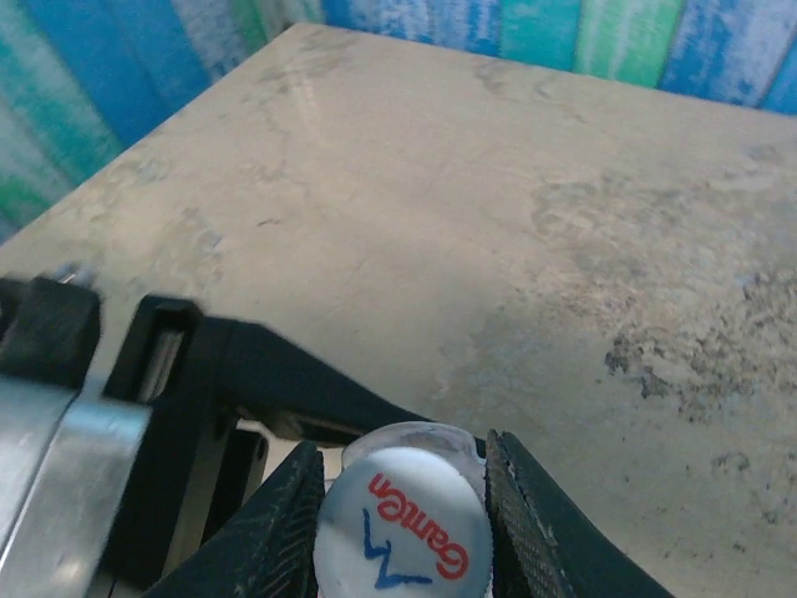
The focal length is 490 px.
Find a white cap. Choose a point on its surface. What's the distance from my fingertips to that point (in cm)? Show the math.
Where the fingertips would meet: pixel (406, 462), depth ≈ 9.6 cm
White cap: pixel (401, 533), depth ≈ 8.1 cm
Forward = object depth − fingertip depth = 8.1 − 9.6 = -1.5 cm
Right of the fingertips ≈ -0.1 cm
Down from the fingertips ≈ 0.7 cm
Straight-line distance = √(forward² + right² + down²) = √((-1.5)² + (-0.1)² + 0.7²) = 1.7 cm
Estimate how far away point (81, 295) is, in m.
0.071
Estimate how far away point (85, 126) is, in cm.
60.0
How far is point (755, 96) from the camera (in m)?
0.472
